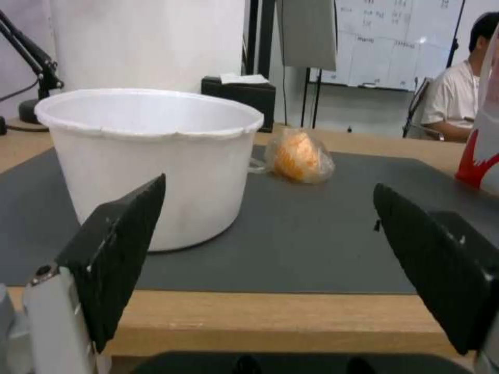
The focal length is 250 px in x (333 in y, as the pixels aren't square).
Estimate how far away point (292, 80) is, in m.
2.814
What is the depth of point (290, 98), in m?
2.873
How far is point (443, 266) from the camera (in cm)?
8.2
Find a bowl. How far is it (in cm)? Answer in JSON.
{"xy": [151, 156], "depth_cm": 19.8}
